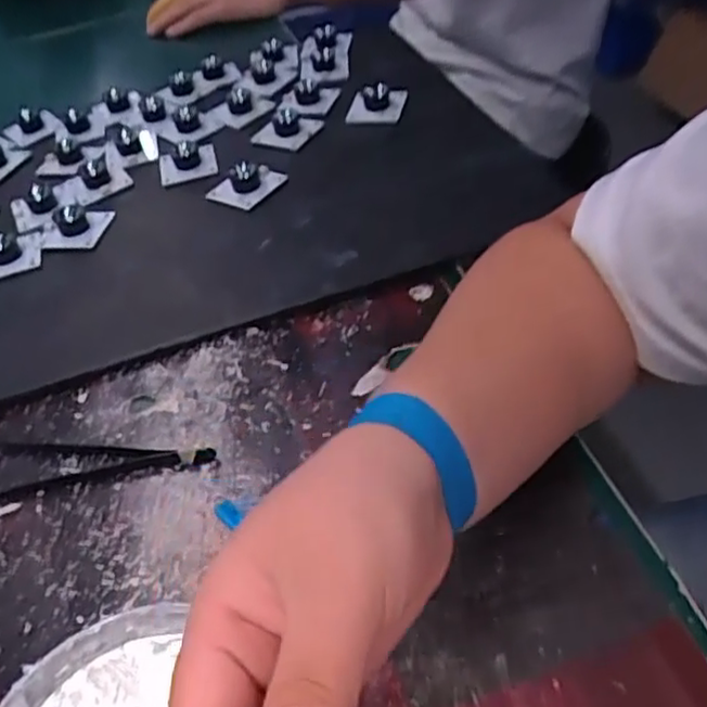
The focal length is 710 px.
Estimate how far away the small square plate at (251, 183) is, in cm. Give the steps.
Edges: (205, 197), (287, 176)
Actual span ~ 6.0 cm
Span in the image = sqrt((287 - 205)**2 + (197 - 176)**2) = 85 px
Depth = focal length * actual span / span in the image = 710 * 6.0 / 85 = 50.1 cm
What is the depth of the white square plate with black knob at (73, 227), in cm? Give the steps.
Edges: (42, 249), (114, 212)
Actual span ~ 5.6 cm
Span in the image = sqrt((114 - 42)**2 + (249 - 212)**2) = 81 px
Depth = focal length * actual span / span in the image = 710 * 5.6 / 81 = 49.1 cm
